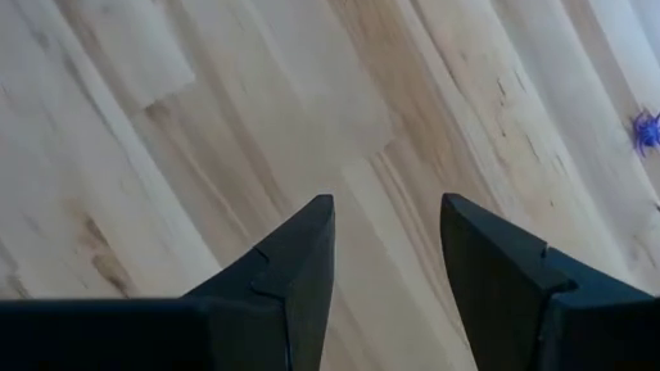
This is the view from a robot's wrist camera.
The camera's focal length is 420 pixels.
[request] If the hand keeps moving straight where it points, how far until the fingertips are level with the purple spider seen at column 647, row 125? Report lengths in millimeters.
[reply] 172 millimeters.
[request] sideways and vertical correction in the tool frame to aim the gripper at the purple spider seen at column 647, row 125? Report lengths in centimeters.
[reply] Right by 18.9 centimeters, down by 3.4 centimeters.
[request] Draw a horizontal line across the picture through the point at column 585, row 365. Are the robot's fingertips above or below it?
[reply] Above.
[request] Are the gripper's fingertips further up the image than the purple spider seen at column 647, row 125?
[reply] No.
